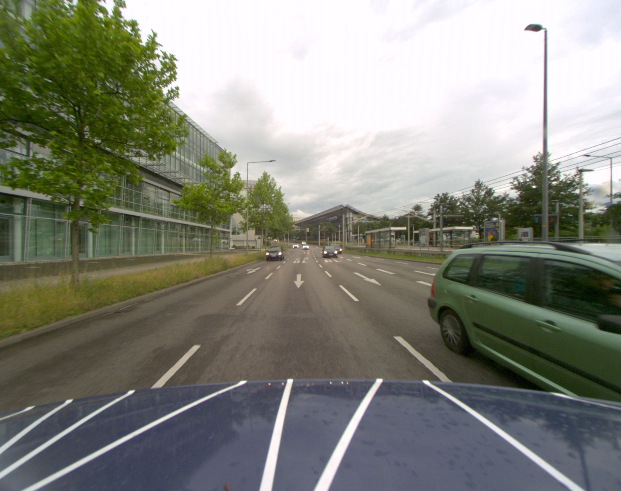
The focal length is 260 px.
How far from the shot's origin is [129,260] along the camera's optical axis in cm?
2049

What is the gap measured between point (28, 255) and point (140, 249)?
33.7ft

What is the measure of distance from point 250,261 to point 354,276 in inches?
553

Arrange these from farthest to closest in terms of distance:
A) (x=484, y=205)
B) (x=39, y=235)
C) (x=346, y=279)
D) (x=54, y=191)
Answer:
(x=484, y=205) → (x=39, y=235) → (x=346, y=279) → (x=54, y=191)

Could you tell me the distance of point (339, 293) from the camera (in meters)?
9.34

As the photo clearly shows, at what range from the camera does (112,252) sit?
889 inches

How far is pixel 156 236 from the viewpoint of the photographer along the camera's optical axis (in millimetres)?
29428

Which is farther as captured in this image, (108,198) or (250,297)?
(250,297)

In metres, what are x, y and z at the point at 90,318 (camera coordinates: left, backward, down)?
(5.34, -5.97, 1.75)

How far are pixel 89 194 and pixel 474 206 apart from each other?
56800 millimetres

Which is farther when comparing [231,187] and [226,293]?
[231,187]

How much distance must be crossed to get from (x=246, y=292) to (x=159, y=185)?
24.1 m

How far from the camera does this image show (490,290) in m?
3.45

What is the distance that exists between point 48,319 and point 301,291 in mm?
7023

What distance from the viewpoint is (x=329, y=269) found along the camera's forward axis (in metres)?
18.3

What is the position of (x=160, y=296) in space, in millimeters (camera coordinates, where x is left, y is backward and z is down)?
(5390, -8988, 1789)

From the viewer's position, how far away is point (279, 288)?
10745mm

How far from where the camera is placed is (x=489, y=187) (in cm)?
5139

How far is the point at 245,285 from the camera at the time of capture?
11697 mm

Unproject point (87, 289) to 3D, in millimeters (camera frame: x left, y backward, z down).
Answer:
(6864, -7574, 1339)

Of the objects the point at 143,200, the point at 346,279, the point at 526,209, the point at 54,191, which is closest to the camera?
the point at 54,191

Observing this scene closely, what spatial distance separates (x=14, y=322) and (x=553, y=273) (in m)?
8.93
